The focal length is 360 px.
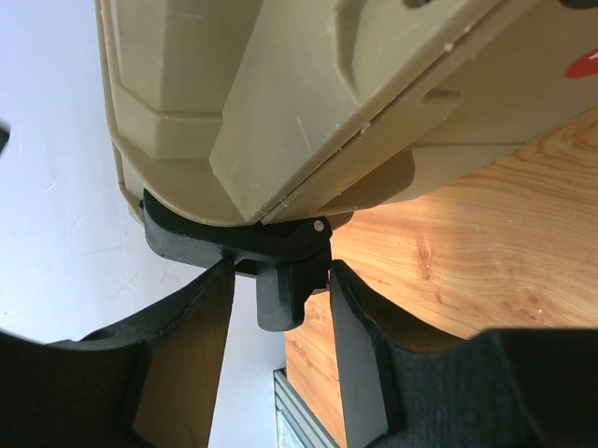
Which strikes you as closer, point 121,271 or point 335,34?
point 335,34

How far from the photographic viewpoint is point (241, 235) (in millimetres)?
132

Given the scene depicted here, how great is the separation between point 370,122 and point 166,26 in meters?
0.046

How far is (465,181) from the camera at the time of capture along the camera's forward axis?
0.256m

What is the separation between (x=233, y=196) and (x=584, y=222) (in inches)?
7.31

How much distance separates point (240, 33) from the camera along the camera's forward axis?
7.7cm

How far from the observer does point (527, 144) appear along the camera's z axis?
213 millimetres

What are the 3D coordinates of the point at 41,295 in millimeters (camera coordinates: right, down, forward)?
(-368, 107, 519)

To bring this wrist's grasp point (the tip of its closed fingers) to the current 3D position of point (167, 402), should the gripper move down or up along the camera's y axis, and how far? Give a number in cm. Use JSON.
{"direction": "down", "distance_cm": 1.8}

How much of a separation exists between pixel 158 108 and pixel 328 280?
89mm

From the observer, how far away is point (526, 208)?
0.218 metres

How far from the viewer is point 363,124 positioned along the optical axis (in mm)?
69

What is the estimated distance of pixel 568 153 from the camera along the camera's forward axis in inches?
7.62

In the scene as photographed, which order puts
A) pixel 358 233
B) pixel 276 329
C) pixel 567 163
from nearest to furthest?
pixel 276 329 < pixel 567 163 < pixel 358 233

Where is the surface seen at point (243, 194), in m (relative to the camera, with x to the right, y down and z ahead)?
(-0.018, -0.009, 0.121)

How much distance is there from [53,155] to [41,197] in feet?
0.202

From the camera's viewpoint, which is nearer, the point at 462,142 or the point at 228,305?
the point at 228,305

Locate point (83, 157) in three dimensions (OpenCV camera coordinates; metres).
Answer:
(-0.308, -0.093, 0.521)

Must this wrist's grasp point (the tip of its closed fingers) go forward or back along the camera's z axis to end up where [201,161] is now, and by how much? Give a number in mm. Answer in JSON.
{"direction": "back", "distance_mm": 21}

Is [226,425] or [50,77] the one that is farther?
[226,425]

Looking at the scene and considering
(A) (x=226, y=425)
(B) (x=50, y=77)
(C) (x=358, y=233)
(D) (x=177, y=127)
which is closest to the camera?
(D) (x=177, y=127)

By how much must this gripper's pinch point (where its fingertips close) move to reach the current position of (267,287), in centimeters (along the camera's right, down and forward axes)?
(-0.5, 0.8, 0.2)

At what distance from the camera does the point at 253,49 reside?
8.0 centimetres

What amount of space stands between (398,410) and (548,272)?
19.9cm

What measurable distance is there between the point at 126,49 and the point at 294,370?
58.6 cm

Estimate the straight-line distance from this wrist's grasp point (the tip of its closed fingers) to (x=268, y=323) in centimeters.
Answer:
2.5

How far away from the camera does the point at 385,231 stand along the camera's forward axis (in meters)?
0.344
